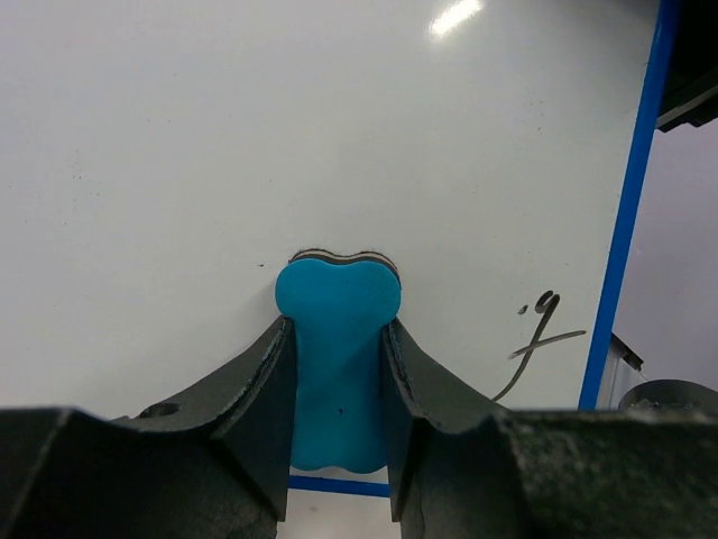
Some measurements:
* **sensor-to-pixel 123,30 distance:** 13.9 cm
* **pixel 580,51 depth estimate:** 13.6 cm
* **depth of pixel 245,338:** 15.6 cm
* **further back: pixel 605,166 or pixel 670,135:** pixel 670,135
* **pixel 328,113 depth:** 14.0 cm
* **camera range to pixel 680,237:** 47.4 cm
